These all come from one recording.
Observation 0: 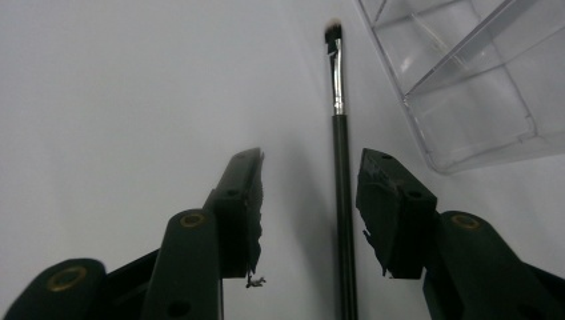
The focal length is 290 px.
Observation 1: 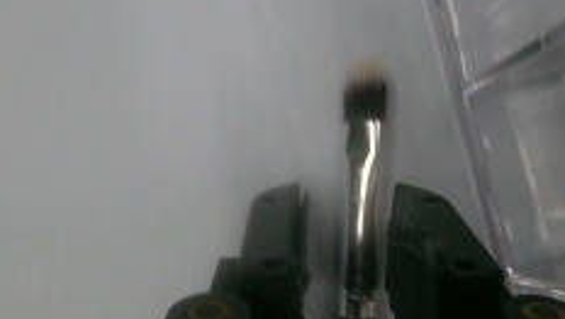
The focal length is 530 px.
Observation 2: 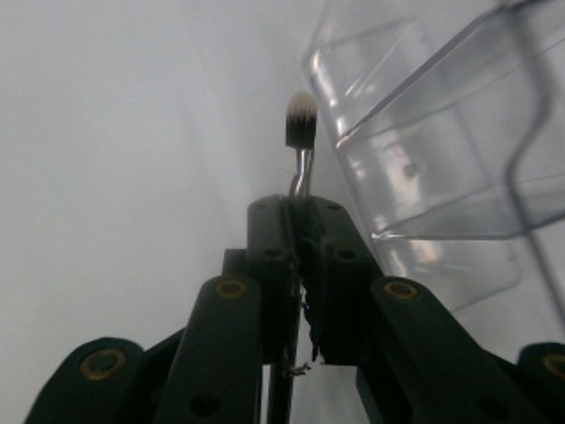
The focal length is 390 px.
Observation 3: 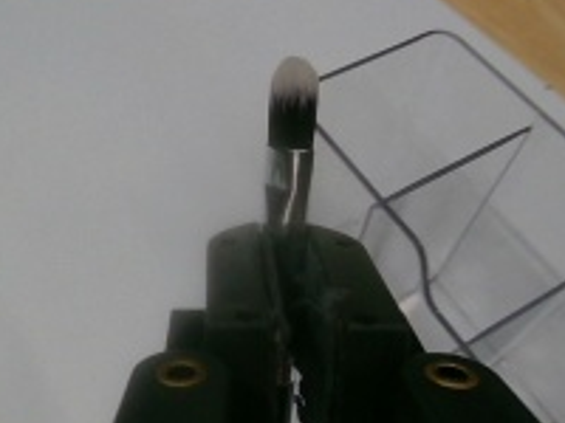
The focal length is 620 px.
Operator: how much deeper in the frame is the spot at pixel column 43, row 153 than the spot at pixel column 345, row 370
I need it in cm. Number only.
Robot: 21.4
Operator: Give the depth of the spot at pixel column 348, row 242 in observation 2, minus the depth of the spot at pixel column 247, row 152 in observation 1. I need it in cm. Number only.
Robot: -3.1
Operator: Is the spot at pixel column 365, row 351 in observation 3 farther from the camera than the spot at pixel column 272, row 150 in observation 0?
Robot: Nope.
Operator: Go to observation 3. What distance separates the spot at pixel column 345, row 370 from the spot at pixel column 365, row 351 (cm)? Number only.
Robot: 0.4
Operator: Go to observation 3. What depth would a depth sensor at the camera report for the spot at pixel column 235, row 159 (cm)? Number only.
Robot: 29.9
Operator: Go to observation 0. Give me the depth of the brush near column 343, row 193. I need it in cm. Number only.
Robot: 13.9
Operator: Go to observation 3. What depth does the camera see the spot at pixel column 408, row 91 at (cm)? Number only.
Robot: 22.0
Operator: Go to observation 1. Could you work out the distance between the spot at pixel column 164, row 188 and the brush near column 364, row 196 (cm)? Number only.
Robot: 4.3
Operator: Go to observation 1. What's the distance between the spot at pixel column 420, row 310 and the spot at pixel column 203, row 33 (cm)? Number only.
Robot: 7.5
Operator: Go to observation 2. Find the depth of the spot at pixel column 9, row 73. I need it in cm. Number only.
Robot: 13.9
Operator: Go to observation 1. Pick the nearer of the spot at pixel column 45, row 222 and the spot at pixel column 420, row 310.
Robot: spot at pixel column 420, row 310
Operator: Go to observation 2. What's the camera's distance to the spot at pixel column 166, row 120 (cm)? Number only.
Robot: 14.7
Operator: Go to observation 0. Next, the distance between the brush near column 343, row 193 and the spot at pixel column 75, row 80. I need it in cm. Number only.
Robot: 15.4
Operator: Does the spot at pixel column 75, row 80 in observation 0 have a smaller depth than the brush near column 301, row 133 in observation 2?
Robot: Nope.
